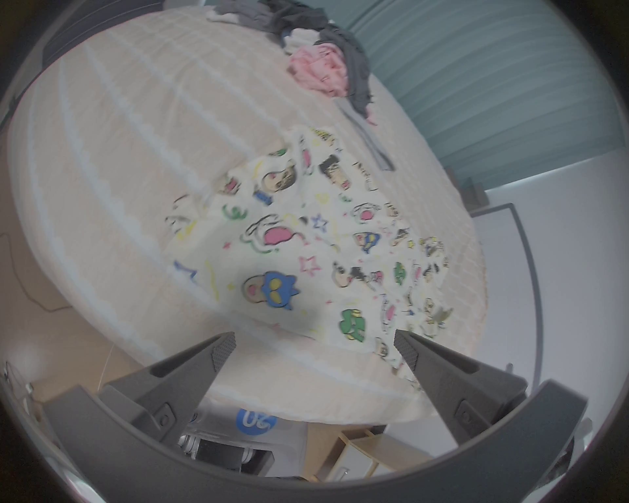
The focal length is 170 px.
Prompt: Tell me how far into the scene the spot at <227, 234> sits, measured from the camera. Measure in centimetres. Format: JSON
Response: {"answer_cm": 14.5}

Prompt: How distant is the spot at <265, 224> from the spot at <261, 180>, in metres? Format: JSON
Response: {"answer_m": 0.061}

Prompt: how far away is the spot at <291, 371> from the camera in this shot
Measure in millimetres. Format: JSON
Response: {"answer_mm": 169}

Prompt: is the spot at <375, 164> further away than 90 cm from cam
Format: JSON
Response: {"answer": false}

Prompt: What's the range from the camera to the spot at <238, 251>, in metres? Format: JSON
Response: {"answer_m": 0.149}

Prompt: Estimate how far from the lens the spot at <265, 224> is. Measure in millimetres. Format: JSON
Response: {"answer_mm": 166}

